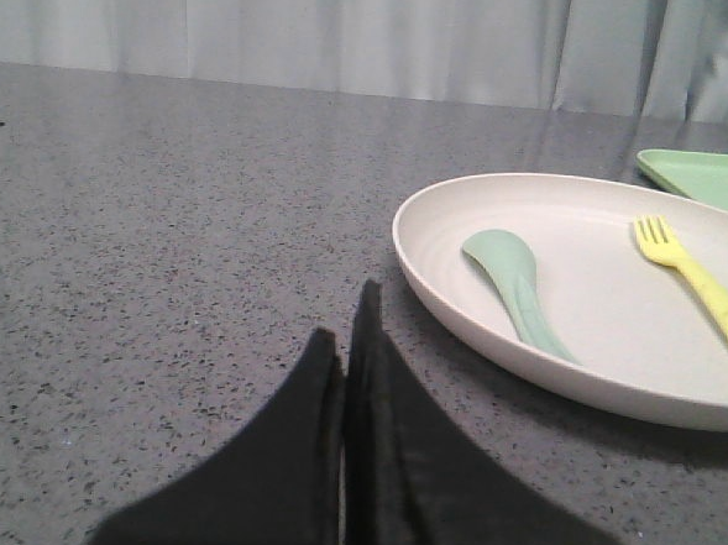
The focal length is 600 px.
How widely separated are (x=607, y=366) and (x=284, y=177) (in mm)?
265

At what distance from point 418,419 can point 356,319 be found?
45mm

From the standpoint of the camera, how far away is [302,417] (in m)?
0.09

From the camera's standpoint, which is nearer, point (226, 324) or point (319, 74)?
point (226, 324)

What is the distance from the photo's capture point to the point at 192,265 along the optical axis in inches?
12.33

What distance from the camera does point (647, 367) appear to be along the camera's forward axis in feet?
0.87

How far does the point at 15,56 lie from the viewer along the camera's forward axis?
0.70 m

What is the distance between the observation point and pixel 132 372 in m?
0.23

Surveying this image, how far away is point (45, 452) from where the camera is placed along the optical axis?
198 mm

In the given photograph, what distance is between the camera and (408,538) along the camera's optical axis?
2.57 inches

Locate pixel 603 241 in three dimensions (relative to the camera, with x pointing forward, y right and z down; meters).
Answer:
(0.378, 0.148, -0.019)

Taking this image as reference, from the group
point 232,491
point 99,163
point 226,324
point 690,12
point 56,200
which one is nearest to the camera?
point 232,491

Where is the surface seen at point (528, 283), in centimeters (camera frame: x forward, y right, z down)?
(29.8, 8.0, 0.5)

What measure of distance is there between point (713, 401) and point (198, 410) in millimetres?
174

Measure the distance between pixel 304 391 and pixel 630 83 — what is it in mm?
732

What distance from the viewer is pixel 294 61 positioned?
2.307 feet

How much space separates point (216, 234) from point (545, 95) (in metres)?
0.51

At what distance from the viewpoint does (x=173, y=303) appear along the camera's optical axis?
0.919 ft

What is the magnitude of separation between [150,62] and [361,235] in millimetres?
479

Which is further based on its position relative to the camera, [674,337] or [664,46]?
[664,46]

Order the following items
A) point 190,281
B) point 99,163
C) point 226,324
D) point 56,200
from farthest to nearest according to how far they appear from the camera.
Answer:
point 99,163 → point 56,200 → point 190,281 → point 226,324

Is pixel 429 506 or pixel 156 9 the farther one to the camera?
pixel 156 9

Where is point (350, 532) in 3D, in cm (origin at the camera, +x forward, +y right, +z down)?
(9.5, -0.2, 3.9)
